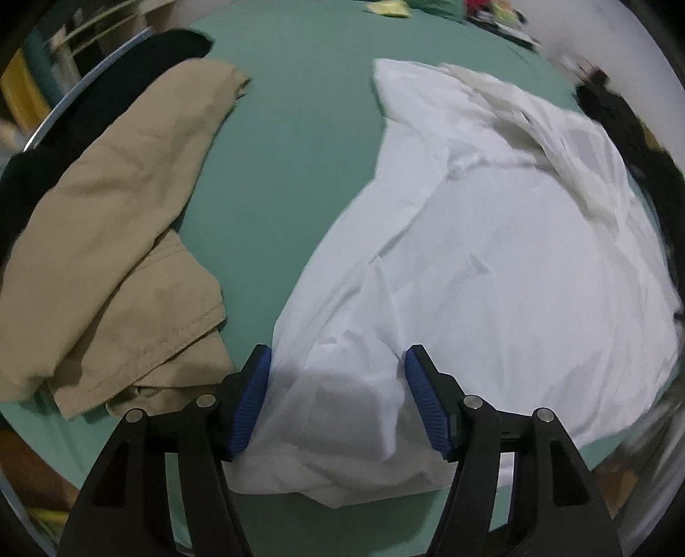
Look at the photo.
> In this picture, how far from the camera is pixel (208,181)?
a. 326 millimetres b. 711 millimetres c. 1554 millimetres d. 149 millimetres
d.
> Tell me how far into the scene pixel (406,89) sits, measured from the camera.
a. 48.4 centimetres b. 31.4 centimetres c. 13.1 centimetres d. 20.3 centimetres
d.
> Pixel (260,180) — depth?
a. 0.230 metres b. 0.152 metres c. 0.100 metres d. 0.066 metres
b.
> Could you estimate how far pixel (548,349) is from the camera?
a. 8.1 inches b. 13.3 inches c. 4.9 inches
c.
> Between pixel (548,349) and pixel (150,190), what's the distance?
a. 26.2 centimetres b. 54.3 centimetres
a.
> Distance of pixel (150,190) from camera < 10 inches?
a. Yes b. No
a.
